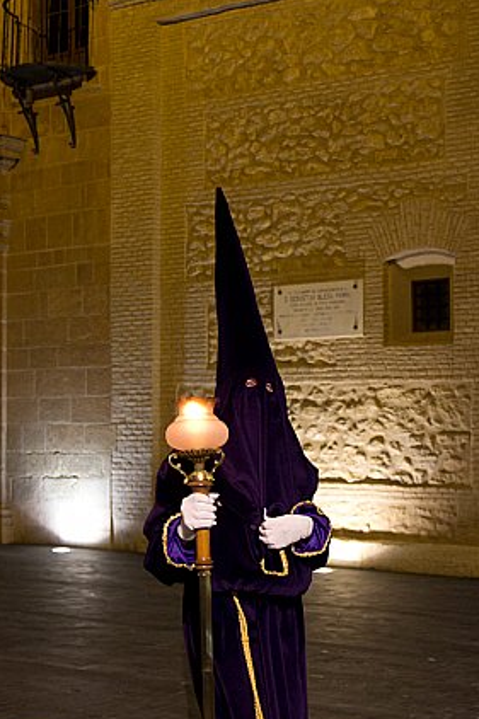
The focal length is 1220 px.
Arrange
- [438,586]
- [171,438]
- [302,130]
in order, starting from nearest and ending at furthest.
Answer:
[171,438], [438,586], [302,130]

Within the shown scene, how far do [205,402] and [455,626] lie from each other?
272 inches

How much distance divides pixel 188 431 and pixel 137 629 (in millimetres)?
6531

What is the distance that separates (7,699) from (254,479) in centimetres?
400

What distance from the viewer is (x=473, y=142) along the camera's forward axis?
531 inches

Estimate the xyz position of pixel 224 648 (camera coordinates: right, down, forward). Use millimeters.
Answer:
(-46, 857, 3575)

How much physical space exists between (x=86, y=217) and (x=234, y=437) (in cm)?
1318

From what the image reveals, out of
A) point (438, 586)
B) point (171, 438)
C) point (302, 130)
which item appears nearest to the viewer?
point (171, 438)

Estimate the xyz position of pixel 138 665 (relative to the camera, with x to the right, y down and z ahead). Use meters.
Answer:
(-0.67, 2.03, 8.00)

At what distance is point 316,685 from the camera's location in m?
7.42

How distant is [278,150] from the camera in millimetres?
14882

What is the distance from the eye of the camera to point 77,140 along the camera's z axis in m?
16.6

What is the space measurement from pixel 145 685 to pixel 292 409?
7.46 meters

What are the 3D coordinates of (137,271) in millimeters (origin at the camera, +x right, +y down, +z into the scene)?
(-1323, -1133, 15784)

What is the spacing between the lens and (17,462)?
1693 centimetres

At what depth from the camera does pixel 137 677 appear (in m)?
7.61

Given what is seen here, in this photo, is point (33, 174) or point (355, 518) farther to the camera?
point (33, 174)

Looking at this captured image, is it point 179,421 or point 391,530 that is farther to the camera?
point 391,530

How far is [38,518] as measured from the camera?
655 inches

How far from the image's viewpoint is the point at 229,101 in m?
15.3

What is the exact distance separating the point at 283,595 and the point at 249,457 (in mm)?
421

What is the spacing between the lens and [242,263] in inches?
144
